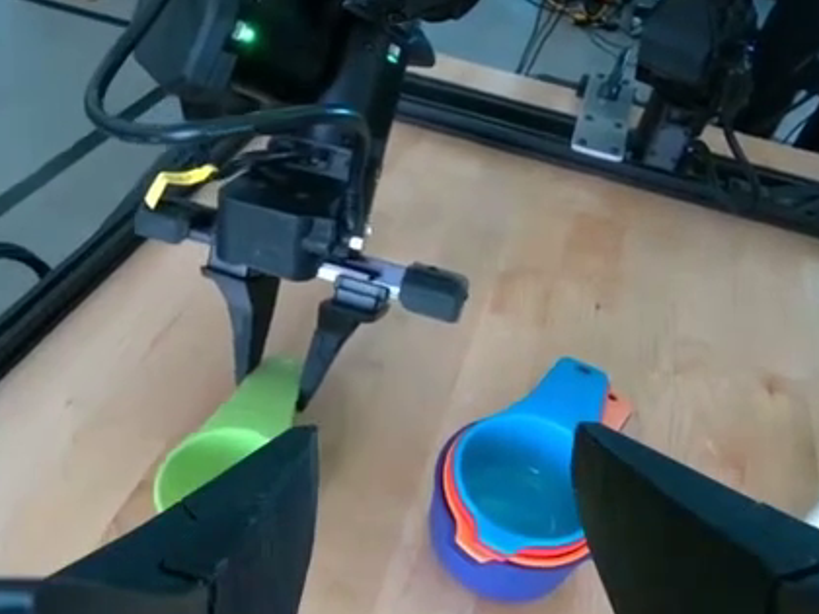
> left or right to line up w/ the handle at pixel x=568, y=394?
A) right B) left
A
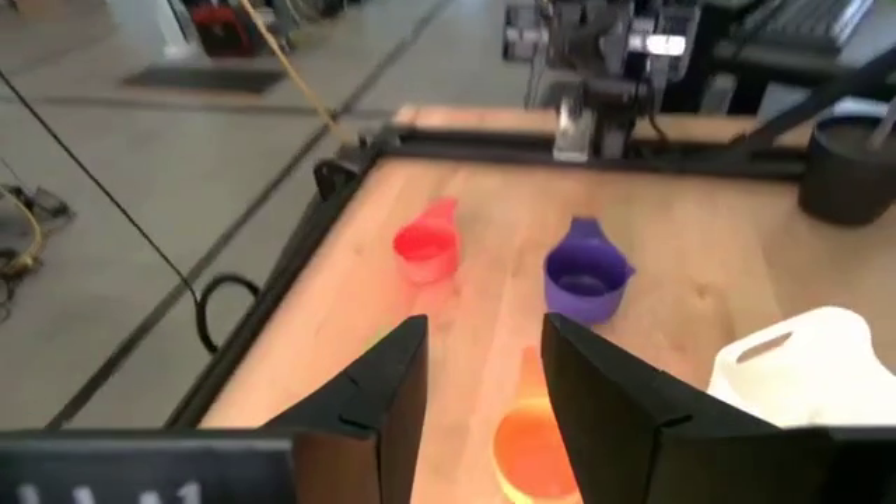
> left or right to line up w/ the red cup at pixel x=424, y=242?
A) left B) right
A
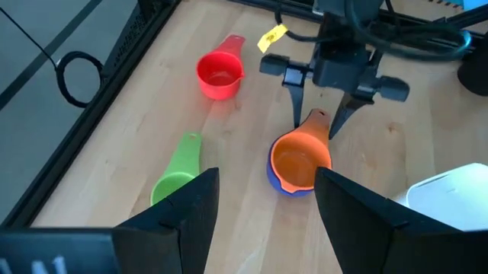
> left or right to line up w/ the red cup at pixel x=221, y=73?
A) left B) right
A
